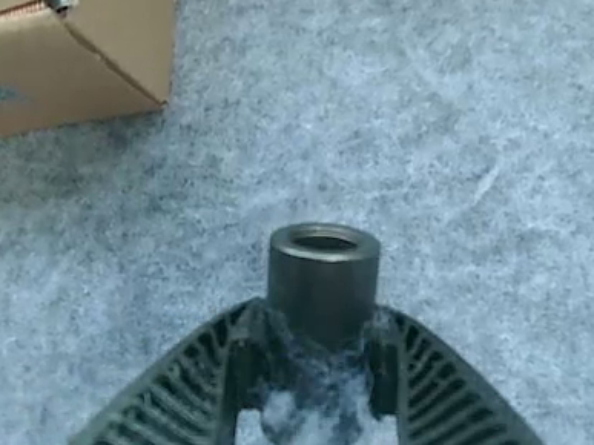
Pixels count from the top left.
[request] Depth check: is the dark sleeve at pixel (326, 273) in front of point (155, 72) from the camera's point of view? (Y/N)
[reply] Y.
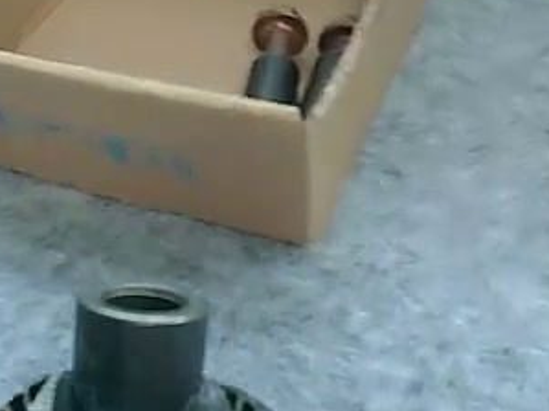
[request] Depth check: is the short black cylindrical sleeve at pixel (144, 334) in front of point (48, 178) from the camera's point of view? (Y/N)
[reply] Y.
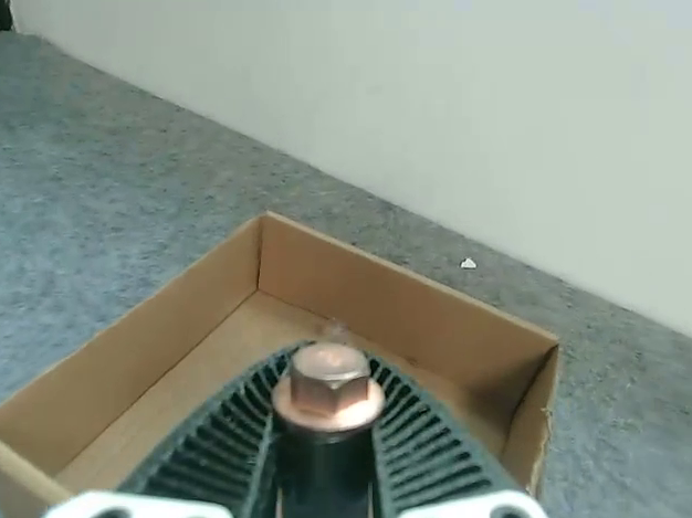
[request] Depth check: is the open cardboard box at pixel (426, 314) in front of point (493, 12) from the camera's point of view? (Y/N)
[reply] Y.
